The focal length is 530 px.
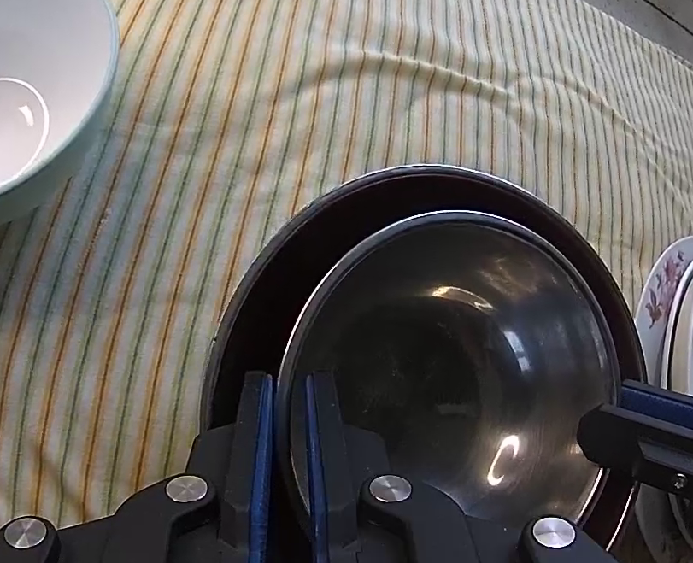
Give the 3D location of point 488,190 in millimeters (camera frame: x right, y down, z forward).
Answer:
(43, -27, 152)

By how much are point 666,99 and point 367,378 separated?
0.35 metres

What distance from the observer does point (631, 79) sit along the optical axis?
0.33 m

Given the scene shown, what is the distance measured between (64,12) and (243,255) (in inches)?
4.51

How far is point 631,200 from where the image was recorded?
0.921 ft

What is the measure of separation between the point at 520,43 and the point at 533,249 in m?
0.20

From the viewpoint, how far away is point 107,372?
168mm

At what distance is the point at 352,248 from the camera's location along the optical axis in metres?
0.13

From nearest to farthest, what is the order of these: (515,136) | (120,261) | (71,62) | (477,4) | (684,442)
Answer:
(684,442) → (71,62) → (120,261) → (515,136) → (477,4)

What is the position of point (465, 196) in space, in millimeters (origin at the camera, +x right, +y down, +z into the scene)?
(35, -25, 151)

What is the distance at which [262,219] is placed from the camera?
0.667 ft

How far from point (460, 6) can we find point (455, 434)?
245 mm

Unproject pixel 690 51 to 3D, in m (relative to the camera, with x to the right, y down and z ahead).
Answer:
(0.405, -0.252, 0.467)

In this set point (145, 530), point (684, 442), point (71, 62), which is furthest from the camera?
point (71, 62)

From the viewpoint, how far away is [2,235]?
0.544ft

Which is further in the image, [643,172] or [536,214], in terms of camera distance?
[643,172]

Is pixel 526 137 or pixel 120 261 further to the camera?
pixel 526 137

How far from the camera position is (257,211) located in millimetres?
204

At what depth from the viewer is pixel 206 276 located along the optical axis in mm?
190

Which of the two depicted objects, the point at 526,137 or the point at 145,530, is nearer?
the point at 145,530

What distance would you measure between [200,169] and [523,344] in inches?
5.42

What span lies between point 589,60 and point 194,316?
30.0 cm

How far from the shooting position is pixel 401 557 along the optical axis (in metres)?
0.07
